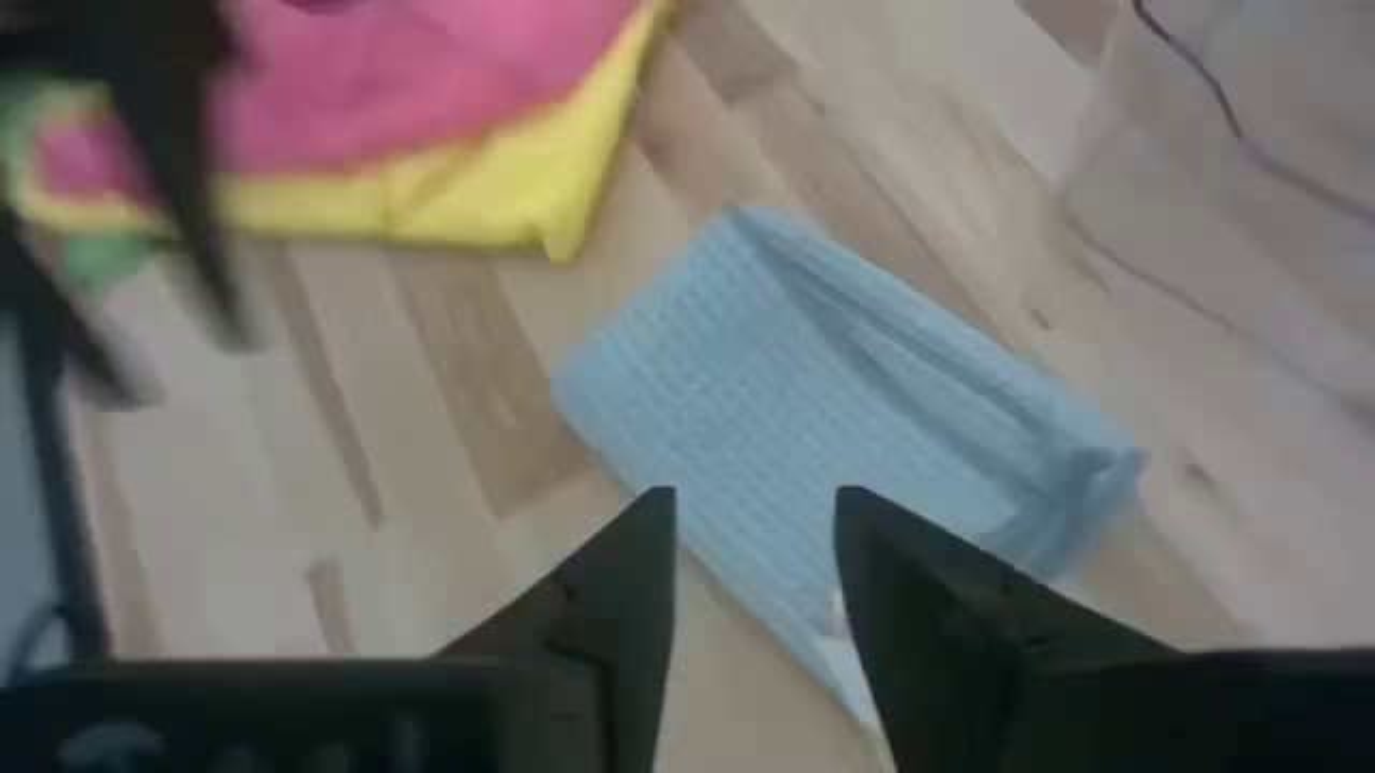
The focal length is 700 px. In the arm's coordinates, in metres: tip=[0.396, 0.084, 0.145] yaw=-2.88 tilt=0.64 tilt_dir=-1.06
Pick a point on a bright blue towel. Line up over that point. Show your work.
Bright blue towel: pixel (780, 378)
Going straight down, the gripper lands at: (794, 545)
Gap right in the image ≈ -0.003 m
Gap up in the image ≈ 0.066 m
Image right, in the arm's axes = (cos(yaw), sin(yaw)) = (cos(-2.88), sin(-2.88)) = (-0.966, -0.259)
Image up, in the arm's axes = (-sin(yaw), cos(yaw)) = (0.259, -0.966)
Move = gap right · image right + gap up · image up = -0.003 · (-0.966, -0.259) + 0.066 · (0.259, -0.966) = (0.020, -0.063) m
Goal = tip + move = (0.396, 0.084) + (0.020, -0.063) = (0.416, 0.021) m
Distance to move = √(0.020² + (-0.063)²) = 0.066 m
Lined up before moving (within 0.02 m)? 0.066 ≥ 0.02, so no
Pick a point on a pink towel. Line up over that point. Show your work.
Pink towel: pixel (366, 78)
Going straight down, the gripper lands at: (794, 545)
Gap right in the image ≈ -0.193 m
Gap up in the image ≈ 0.216 m
Image right, in the arm's axes = (cos(yaw), sin(yaw)) = (cos(-2.88), sin(-2.88)) = (-0.966, -0.259)
Image up, in the arm's axes = (-sin(yaw), cos(yaw)) = (0.259, -0.966)
Move = gap right · image right + gap up · image up = -0.193 · (-0.966, -0.259) + 0.216 · (0.259, -0.966) = (0.242, -0.159) m
Goal = tip + move = (0.396, 0.084) + (0.242, -0.159) = (0.638, -0.075) m
Distance to move = √(0.242² + (-0.159)²) = 0.290 m
Lined up before moving (within 0.02 m)? 0.290 ≥ 0.02, so no
